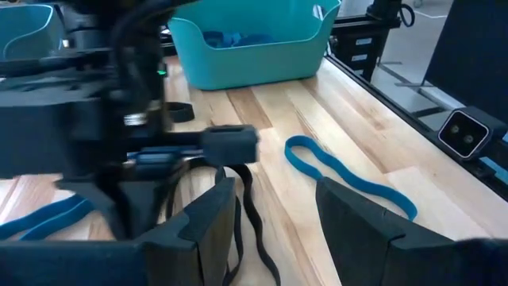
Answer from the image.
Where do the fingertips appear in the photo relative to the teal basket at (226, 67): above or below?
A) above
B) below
B

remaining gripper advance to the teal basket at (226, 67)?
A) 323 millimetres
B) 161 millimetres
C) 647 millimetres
A

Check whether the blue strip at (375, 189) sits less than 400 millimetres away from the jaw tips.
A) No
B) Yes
B

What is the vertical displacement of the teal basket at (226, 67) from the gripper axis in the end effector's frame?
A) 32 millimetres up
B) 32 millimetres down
A

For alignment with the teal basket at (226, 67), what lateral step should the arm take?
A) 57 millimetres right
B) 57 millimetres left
B

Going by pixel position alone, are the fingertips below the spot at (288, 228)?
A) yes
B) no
B

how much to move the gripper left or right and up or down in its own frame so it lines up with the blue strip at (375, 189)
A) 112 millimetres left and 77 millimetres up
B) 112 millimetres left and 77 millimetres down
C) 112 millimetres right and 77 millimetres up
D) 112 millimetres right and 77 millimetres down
D

